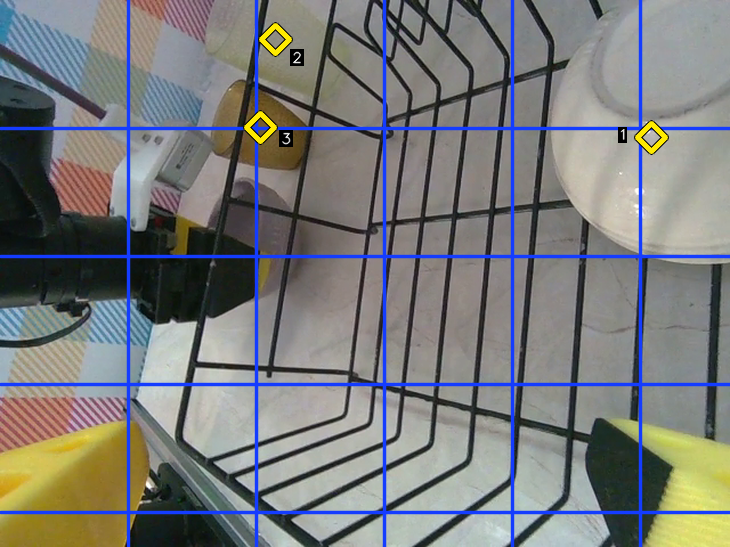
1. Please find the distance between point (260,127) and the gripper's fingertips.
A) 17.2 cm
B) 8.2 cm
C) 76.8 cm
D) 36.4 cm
D) 36.4 cm
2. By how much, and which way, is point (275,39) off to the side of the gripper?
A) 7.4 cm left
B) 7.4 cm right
A) 7.4 cm left
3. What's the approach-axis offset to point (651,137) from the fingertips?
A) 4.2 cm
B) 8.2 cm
B) 8.2 cm
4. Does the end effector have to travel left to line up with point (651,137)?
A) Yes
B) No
B) No
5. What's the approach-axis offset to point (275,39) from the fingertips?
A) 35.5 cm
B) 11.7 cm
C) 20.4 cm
A) 35.5 cm
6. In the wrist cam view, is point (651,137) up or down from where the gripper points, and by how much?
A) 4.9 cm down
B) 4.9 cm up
B) 4.9 cm up
